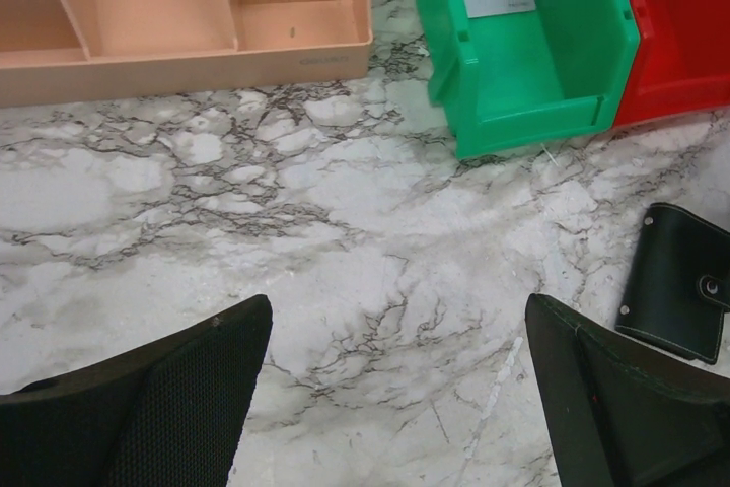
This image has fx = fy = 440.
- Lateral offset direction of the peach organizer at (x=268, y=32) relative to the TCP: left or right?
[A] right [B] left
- B
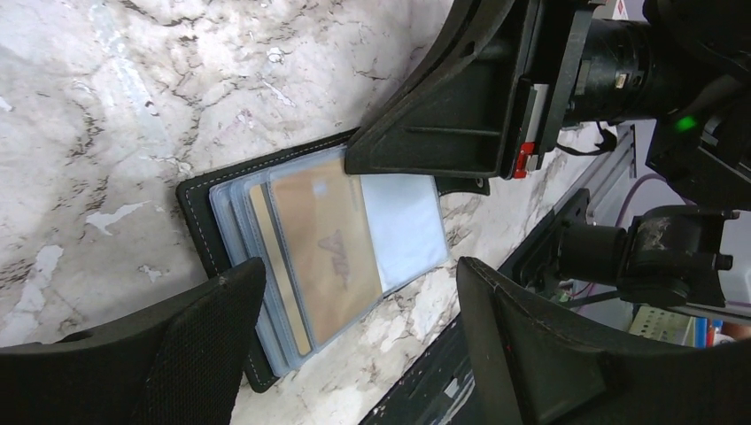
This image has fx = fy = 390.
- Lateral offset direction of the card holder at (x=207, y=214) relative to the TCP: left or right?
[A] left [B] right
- A
